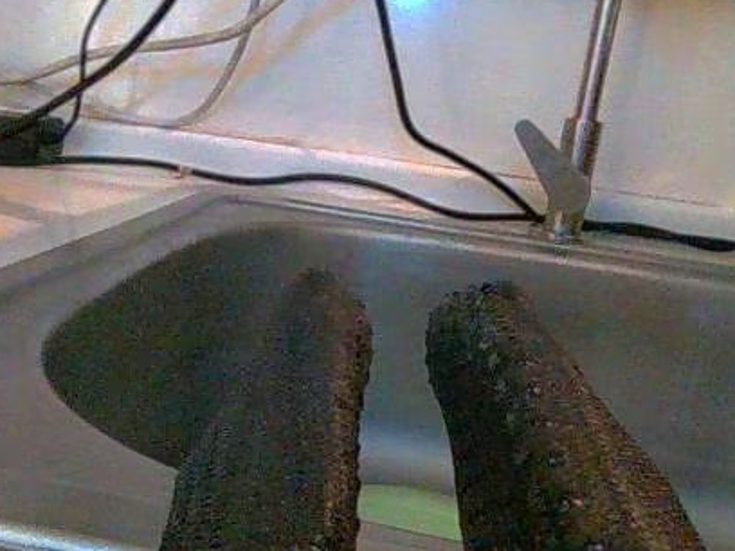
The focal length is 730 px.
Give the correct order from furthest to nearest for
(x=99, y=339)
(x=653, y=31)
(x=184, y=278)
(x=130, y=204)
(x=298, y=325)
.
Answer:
(x=653, y=31) > (x=130, y=204) > (x=184, y=278) > (x=99, y=339) > (x=298, y=325)

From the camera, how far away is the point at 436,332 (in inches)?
3.87

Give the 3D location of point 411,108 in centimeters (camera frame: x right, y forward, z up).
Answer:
(3.5, 56.6, 13.2)

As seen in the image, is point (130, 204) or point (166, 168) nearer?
point (130, 204)

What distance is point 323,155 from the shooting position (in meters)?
0.576

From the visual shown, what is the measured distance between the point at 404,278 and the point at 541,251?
0.097 m

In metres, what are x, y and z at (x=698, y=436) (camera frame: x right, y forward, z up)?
(0.225, 0.493, -0.110)

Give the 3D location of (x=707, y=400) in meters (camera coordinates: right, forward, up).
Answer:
(0.229, 0.489, -0.085)

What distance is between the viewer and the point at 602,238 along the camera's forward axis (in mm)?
553

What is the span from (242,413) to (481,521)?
2.8 centimetres

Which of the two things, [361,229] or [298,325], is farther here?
[361,229]

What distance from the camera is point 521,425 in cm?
7.2

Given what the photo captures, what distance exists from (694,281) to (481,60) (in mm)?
225

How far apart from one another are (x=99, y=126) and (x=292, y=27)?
177 mm

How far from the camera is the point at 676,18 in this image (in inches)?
21.05

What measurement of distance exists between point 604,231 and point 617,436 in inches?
20.44

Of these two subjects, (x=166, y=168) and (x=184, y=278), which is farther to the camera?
(x=166, y=168)

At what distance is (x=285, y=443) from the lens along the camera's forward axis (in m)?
0.066

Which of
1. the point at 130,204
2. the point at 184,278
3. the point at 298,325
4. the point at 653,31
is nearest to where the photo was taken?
the point at 298,325

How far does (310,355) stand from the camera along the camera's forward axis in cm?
8.0

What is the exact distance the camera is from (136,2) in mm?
553

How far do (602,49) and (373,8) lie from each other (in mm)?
173

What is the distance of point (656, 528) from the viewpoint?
0.200 feet
